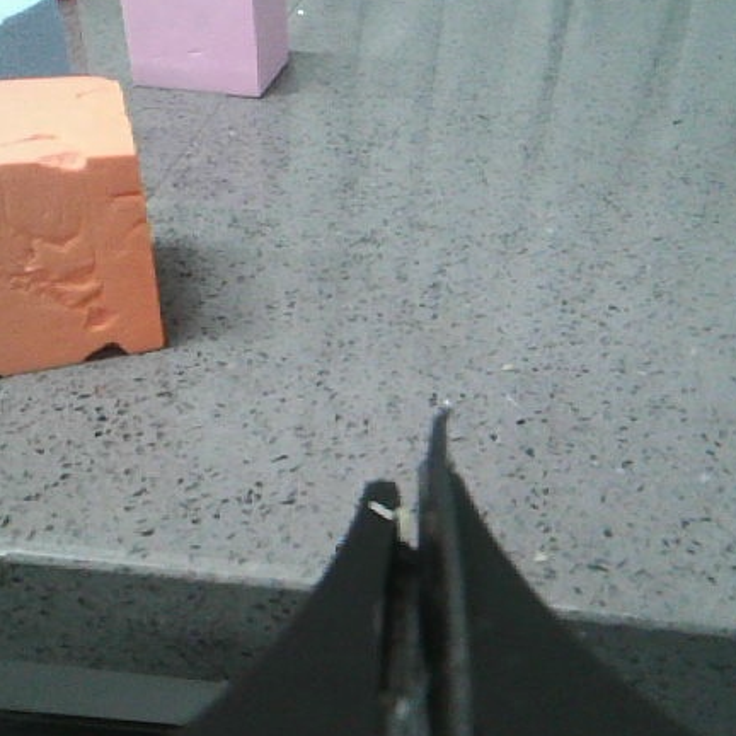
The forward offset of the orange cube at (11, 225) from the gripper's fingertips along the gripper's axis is 0.099 metres.
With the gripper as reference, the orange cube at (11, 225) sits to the left.
